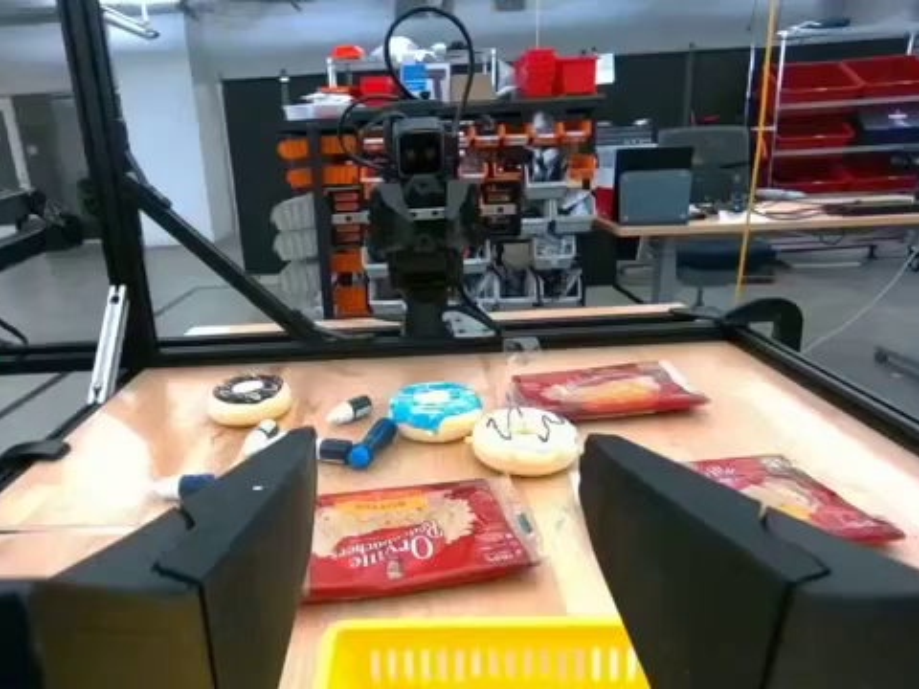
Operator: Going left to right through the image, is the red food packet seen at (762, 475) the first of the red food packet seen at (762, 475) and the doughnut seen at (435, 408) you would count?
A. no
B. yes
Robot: A
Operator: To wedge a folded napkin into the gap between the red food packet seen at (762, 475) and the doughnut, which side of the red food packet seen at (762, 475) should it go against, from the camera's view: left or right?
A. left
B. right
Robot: A
